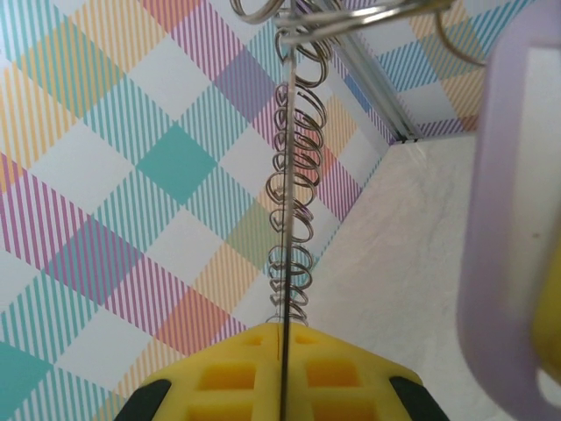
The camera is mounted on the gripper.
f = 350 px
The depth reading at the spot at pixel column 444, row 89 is 62.5 cm.
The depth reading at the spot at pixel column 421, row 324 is 42.2 cm.
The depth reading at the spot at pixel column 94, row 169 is 45.1 cm.
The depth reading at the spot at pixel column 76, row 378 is 45.2 cm.
